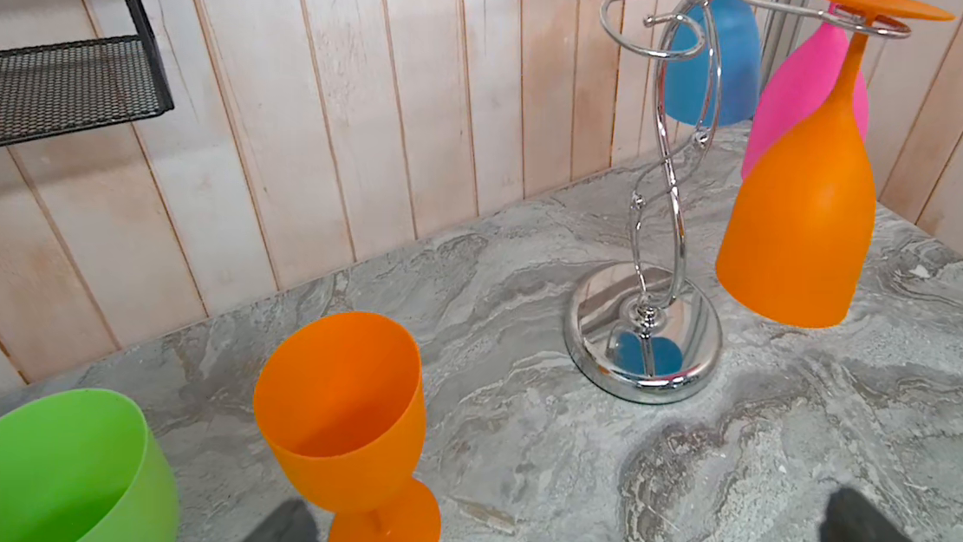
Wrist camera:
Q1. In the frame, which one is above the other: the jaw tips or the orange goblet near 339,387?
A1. The orange goblet near 339,387

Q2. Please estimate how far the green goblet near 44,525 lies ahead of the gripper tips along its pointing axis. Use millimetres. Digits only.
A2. 135

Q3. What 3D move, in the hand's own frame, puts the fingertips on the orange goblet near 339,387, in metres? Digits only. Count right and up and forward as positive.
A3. (-0.134, -0.166, 0.204)

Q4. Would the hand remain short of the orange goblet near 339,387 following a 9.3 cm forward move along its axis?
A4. Yes

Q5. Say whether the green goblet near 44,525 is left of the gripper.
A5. Yes

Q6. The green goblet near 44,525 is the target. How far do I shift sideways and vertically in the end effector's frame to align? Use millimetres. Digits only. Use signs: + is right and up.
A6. (-264, -186)

